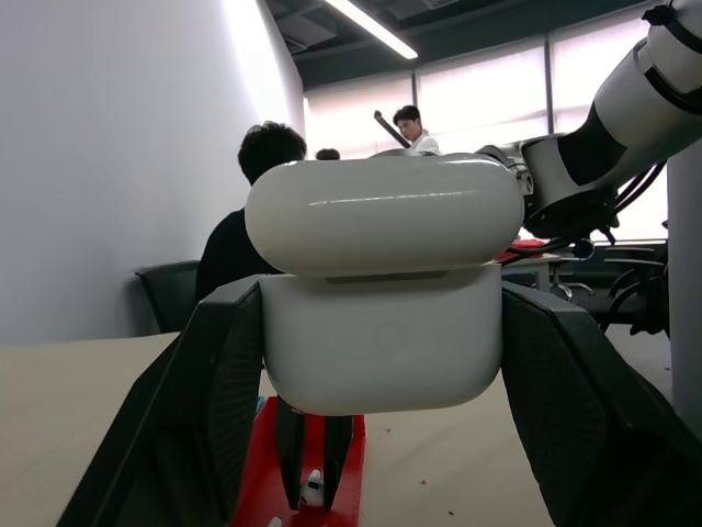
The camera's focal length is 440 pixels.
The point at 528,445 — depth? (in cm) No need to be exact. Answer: Around 8 cm.
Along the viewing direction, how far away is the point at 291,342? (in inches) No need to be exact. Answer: 3 in, roughly.
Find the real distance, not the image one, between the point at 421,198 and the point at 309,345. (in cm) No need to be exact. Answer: Around 4 cm, point to point.
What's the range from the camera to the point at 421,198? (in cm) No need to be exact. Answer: Roughly 8 cm.
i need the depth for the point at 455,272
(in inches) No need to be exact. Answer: About 3 in.
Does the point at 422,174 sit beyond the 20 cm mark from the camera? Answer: No.
